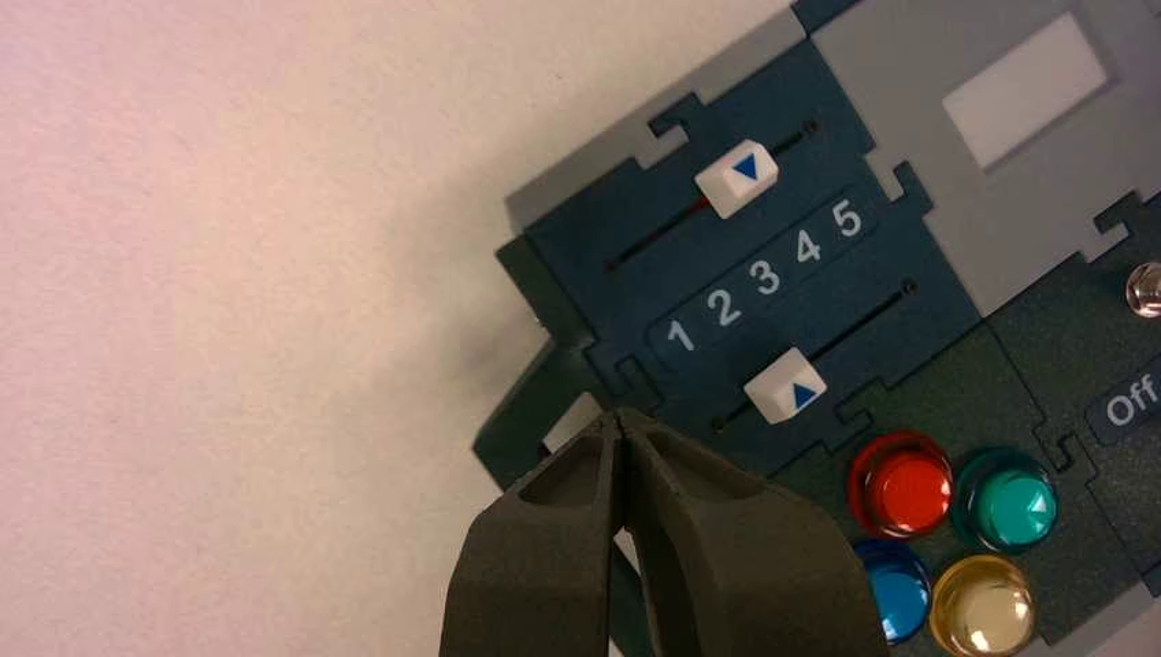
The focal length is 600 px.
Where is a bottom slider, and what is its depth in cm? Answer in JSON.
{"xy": [783, 386], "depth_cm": 15.7}
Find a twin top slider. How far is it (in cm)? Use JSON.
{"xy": [737, 175], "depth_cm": 15.3}
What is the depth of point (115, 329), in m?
0.237
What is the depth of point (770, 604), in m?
0.069
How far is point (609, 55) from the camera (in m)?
0.248
